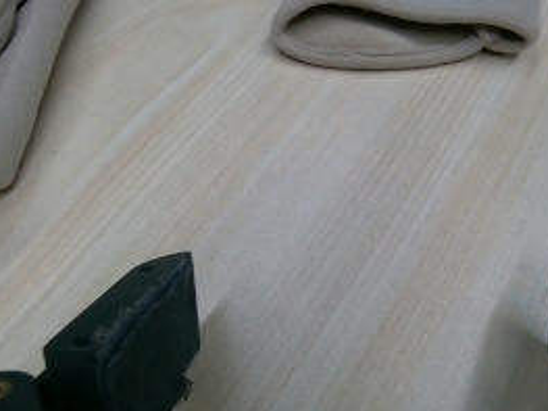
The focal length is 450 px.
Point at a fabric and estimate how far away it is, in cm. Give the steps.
Position in the image: (342, 34)
Opposite edges: (271, 34), (536, 34)
Apparent span = 536 - 271 = 265 px
Real span ~ 8.5 cm
Depth = focal length * real span / apparent span = 450 * 8.5 / 265 = 14.4 cm
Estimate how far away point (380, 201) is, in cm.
12.1
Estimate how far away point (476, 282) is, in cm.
11.0
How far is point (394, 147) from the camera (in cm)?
13.0
